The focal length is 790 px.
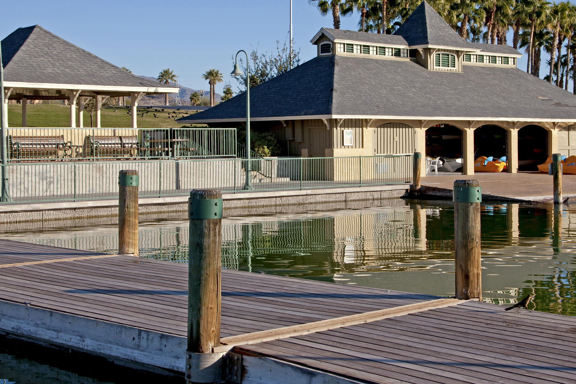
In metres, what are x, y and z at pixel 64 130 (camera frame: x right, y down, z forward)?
(-8.60, -2.39, 30.62)

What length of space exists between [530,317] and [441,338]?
55.6 inches

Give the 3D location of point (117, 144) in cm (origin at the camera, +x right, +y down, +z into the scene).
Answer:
(-648, -182, 3013)

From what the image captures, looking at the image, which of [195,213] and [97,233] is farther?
[97,233]

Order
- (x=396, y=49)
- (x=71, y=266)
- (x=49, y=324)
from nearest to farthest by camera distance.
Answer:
(x=49, y=324), (x=71, y=266), (x=396, y=49)

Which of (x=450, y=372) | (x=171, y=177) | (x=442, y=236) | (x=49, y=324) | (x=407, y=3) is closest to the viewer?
(x=450, y=372)

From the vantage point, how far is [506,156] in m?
42.6

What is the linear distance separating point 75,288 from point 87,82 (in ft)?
74.1

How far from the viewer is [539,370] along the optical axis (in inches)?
250

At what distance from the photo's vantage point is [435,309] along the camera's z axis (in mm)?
8754

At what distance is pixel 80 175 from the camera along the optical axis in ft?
88.9

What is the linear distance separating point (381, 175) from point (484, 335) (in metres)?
26.7

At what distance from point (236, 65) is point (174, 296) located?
19.5 metres

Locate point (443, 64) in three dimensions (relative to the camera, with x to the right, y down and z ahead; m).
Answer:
(8.93, -7.28, 44.42)

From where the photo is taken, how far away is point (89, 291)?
9963 mm

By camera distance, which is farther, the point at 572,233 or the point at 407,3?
the point at 407,3

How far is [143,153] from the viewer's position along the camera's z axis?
31.4 meters

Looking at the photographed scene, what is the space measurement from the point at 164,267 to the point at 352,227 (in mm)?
11718

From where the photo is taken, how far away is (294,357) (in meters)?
6.87

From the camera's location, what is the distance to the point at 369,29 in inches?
2473

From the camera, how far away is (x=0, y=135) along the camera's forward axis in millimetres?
28868

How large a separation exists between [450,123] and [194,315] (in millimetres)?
32787

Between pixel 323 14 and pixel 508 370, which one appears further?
pixel 323 14
